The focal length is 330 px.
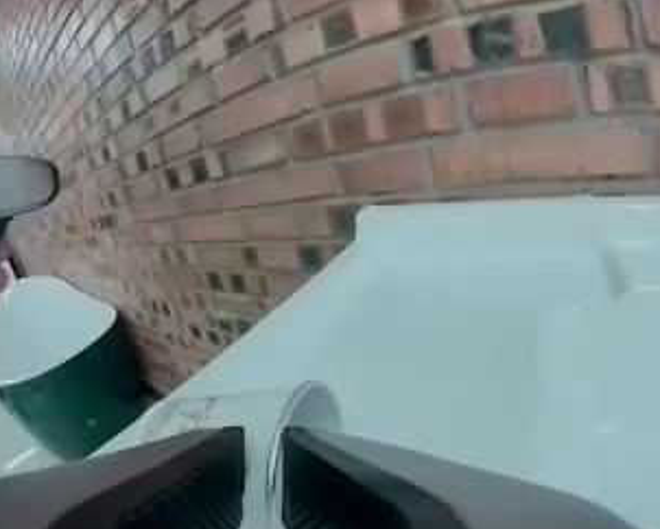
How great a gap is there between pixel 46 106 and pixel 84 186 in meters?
0.342

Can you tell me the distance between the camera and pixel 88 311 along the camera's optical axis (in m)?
1.132

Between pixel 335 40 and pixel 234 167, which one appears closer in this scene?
pixel 335 40

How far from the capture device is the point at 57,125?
0.805m

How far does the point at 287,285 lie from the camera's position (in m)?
0.586

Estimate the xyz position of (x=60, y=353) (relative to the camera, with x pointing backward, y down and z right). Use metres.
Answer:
(-0.890, 0.319, -0.937)

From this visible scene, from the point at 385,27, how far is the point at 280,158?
0.755ft

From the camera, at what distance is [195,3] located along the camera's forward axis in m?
0.416

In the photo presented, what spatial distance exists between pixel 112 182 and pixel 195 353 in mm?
552

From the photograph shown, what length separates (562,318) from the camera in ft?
0.837

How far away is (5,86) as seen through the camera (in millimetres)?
963

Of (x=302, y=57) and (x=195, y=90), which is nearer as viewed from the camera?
(x=302, y=57)

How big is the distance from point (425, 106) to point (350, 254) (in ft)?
0.626

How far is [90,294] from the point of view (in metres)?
1.268

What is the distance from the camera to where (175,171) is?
1.994ft

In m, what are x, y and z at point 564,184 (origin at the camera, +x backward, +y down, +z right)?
(-0.320, -0.083, 0.251)

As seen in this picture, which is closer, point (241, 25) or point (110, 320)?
point (241, 25)

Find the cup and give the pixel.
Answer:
[217,418]
